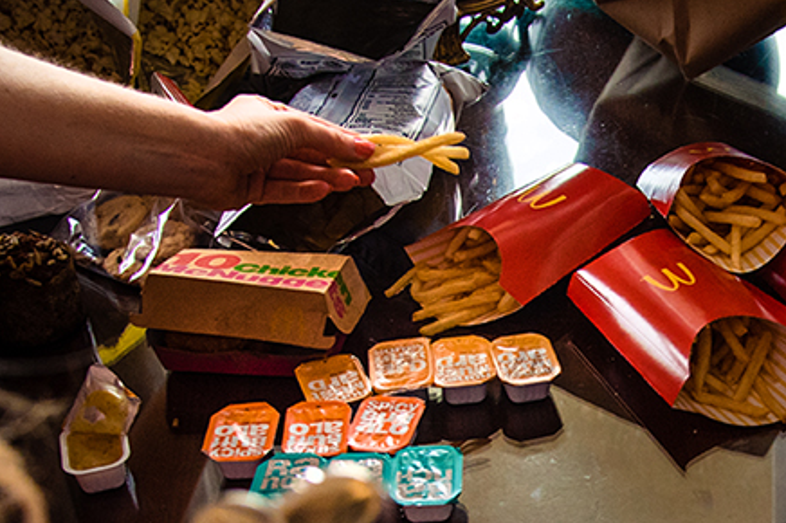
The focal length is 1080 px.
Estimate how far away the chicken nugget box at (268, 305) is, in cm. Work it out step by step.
Edge pixels: (145, 279), (366, 307)
True size ~ 24.8 cm
Size in the image = sqrt((366 - 145)**2 + (307 - 279)**2) = 223 px
Depth = focal length * true size / size in the image = 1080 * 24.8 / 223 = 120.1 cm
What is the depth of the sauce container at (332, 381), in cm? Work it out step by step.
Edge pixels: (297, 379), (368, 379)
True size ~ 7.9 cm
Size in the image = 368 - 297 = 71 px
Depth = focal length * true size / size in the image = 1080 * 7.9 / 71 = 120.2 cm
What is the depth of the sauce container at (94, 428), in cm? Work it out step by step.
Edge pixels: (108, 368), (85, 492)
True size ~ 13.0 cm
Size in the image = sqrt((108 - 85)**2 + (492 - 368)**2) = 126 px
Depth = focal length * true size / size in the image = 1080 * 13.0 / 126 = 111.4 cm
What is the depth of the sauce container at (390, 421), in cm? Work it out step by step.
Edge pixels: (350, 424), (417, 424)
True size ~ 7.0 cm
Size in the image = 417 - 350 = 67 px
Depth = focal length * true size / size in the image = 1080 * 7.0 / 67 = 112.8 cm
